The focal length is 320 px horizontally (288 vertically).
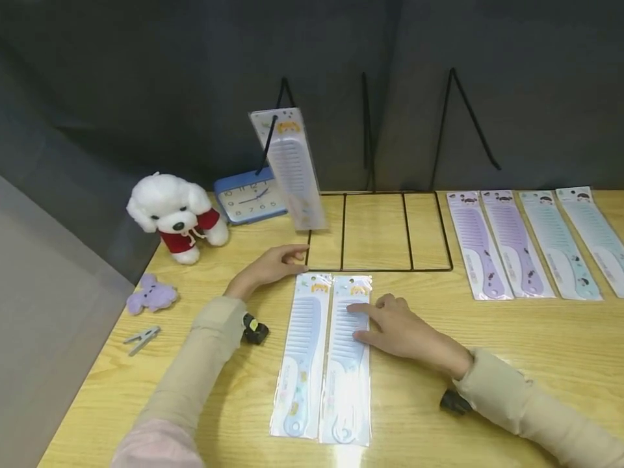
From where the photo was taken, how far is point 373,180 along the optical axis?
2.089ft

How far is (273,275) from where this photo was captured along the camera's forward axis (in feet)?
1.683

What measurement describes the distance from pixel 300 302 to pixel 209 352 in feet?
0.540

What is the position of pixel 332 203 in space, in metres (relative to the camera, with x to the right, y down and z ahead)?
(0.044, -0.072, 0.673)

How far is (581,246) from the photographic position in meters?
0.513

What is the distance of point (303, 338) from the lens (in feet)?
1.590

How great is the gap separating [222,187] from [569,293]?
61.5 centimetres

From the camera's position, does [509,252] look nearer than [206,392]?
No

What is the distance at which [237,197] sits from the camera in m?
0.630

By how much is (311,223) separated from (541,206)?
1.468 ft

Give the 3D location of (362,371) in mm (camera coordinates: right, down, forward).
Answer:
(70, 212, 437)

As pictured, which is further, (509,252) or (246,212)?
(246,212)

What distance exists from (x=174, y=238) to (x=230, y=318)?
0.231 metres

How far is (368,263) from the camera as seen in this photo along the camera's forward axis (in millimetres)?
556

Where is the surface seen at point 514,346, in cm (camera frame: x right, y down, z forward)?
(28.2, 17.5, 42.4)

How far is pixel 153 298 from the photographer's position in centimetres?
55.7

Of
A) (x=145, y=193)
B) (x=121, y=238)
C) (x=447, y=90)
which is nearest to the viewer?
(x=447, y=90)

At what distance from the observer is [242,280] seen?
19.28 inches

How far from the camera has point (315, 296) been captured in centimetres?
52.7

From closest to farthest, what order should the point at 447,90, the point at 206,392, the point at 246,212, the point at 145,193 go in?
the point at 206,392 → the point at 447,90 → the point at 145,193 → the point at 246,212

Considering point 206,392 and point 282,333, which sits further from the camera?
point 282,333

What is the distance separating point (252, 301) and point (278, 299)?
0.046 metres

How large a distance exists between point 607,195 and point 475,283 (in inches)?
15.02
